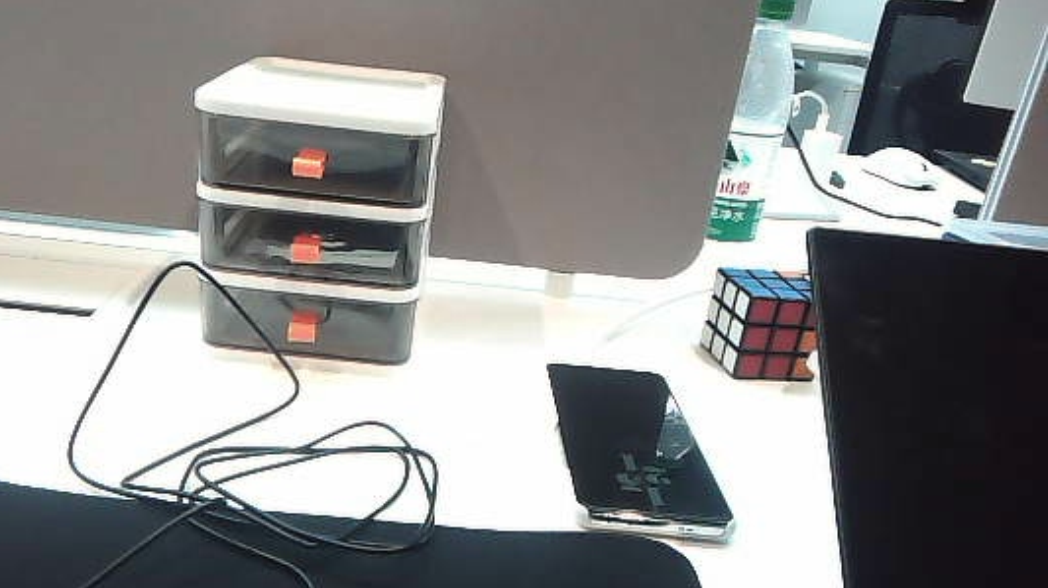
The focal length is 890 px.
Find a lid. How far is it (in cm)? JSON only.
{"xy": [268, 87], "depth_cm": 52.0}
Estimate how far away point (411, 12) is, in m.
0.604
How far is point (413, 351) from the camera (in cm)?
57.6
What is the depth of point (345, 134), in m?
0.485
